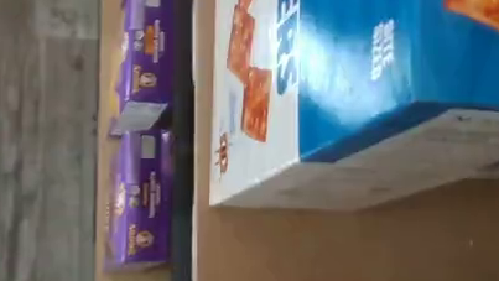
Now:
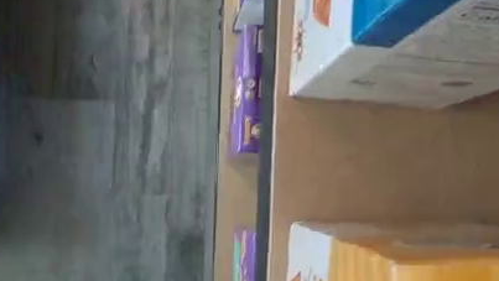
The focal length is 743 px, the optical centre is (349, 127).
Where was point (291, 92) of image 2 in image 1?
[212, 202]
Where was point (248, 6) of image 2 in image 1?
[130, 113]
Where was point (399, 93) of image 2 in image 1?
[321, 200]
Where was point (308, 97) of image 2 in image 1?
[229, 206]
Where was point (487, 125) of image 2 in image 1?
[396, 225]
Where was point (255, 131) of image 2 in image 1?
[141, 239]
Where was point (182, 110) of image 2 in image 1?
[53, 222]
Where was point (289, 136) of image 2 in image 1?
[210, 248]
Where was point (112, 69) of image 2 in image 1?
out of view
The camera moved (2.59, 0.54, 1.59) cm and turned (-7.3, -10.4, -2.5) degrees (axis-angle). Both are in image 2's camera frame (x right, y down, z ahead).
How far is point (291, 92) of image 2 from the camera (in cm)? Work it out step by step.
In image 1: (212, 202)
Lens distortion: small
Corrected for the turn = (212, 202) rotated by (7.3, 10.4, 2.5) degrees = (348, 103)
Disparity in x = 348 - 291 = 57 px
Pixels from centre = 348 - 349 = -1 px
Depth = (focal length * move right - pixels from centre * move ahead) / disparity = (743 * 2.59 - (-1) * 1.59) / 57 = (1924.37 - (-1.59)) / 57 = 1925.96 / 57 = 33.8 cm
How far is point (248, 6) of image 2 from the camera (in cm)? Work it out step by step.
In image 1: (130, 113)
Lens distortion: small
Corrected for the turn = (130, 113) rotated by (7.3, 10.4, 2.5) degrees = (272, 13)
Disparity in x = 272 - 248 = 24 px
Pixels from centre = 272 - 349 = -77 px
Depth = (focal length * move right - pixels from centre * move ahead) / disparity = (743 * 2.59 - (-77) * 1.59) / 24 = (1924.37 - (-122.43)) / 24 = 2046.8 / 24 = 85.3 cm
